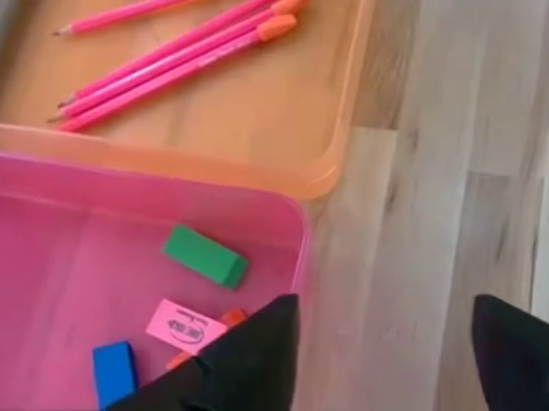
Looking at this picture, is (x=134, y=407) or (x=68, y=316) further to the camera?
(x=68, y=316)

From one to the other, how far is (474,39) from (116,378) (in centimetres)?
28.9

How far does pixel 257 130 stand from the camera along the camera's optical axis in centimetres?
31.1

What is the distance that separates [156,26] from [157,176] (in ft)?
0.506

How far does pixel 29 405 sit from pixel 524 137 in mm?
322

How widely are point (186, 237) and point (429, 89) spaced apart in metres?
0.170

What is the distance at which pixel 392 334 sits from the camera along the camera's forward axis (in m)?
0.254

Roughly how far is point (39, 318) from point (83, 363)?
40mm

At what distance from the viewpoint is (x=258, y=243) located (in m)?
0.288

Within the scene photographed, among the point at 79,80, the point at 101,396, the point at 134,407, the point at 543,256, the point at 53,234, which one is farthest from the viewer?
the point at 79,80

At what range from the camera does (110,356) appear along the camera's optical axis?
0.278 m

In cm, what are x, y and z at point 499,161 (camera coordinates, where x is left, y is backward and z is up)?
(-13.0, -26.8, 2.6)

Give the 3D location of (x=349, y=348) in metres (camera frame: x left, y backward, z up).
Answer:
(-0.041, -0.257, -0.078)

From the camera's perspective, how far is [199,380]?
67mm

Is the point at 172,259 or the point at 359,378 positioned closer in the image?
the point at 359,378

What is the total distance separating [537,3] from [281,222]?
21.5 cm

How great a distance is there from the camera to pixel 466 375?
23.8 centimetres

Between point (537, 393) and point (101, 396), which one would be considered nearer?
point (537, 393)

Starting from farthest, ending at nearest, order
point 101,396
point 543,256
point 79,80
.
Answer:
point 79,80
point 101,396
point 543,256

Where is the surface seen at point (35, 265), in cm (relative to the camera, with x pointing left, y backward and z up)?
(14.3, -31.9, -3.7)

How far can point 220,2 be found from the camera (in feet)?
1.139

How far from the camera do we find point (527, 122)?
27.2 centimetres

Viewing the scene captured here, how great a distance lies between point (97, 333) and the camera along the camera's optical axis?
29.5 centimetres
